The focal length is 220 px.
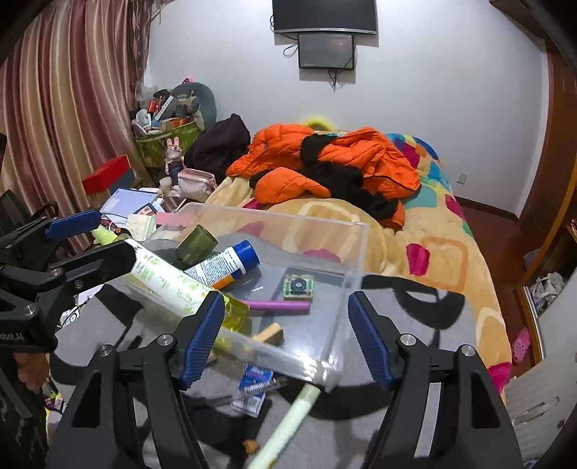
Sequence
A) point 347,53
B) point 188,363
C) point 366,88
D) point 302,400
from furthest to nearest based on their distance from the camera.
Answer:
1. point 366,88
2. point 347,53
3. point 302,400
4. point 188,363

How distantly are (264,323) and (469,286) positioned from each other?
47.3 centimetres

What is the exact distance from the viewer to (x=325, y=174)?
57.2 cm

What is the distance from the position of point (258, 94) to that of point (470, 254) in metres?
1.76

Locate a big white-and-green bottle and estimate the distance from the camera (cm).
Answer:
[162,280], 19.5 cm

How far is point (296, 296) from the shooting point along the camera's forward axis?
0.24 m

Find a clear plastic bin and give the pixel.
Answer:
(355, 249)

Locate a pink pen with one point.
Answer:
(278, 306)

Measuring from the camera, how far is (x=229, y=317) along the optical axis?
20.1 centimetres

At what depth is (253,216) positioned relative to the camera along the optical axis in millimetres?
279

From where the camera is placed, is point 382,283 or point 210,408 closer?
point 210,408

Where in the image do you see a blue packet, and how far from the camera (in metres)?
[259,373], 0.182 metres

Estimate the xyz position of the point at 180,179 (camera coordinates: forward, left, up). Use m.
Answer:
(0.908, 0.465, 0.270)

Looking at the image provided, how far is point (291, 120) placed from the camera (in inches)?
63.30

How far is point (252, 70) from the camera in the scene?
1381mm

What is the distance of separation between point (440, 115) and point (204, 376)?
6.422ft

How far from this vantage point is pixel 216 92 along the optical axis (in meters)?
1.55

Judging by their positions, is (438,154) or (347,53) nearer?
(347,53)

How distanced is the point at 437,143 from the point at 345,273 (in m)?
1.77

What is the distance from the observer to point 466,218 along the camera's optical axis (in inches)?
56.03

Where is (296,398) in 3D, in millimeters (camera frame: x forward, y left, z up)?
(159, -12, -139)

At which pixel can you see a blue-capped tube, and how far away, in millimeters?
(224, 265), 260 millimeters
